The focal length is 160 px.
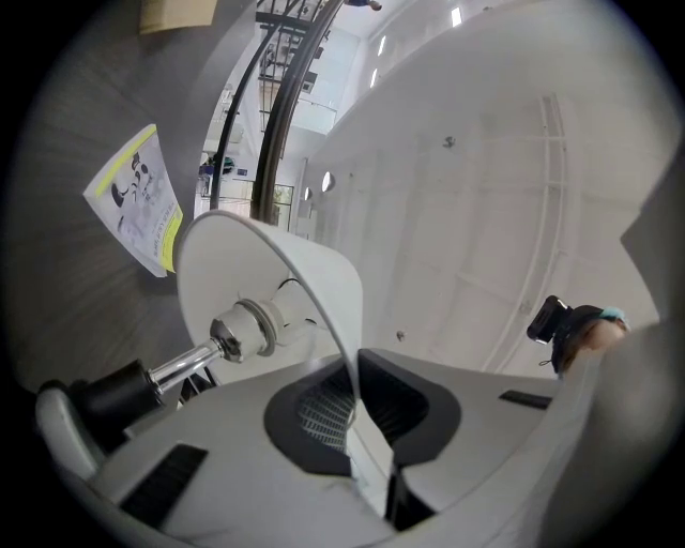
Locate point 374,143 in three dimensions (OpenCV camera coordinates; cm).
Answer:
(63.7, -306.2, 321.4)

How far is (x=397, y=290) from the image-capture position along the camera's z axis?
10.048 feet

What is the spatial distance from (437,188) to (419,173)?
48.2 cm

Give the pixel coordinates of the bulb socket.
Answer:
[244,326]

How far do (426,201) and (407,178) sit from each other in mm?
643

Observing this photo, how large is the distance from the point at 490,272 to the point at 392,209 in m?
2.06

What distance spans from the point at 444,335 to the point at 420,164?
9.618ft

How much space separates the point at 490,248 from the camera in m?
1.68

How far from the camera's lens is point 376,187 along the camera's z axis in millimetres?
3330

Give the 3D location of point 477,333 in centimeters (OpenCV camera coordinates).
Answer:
(182.7, 84.9, 182.4)

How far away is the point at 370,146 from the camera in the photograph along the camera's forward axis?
330.8cm

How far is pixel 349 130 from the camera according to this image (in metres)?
3.90

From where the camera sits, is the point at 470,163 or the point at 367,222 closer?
the point at 470,163

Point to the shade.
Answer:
[269,278]

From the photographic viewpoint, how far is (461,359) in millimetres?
1984

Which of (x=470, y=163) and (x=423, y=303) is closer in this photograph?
(x=470, y=163)

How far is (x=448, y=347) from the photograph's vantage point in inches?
85.95

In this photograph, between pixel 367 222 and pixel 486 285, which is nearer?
pixel 486 285

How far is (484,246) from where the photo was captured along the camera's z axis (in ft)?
5.74
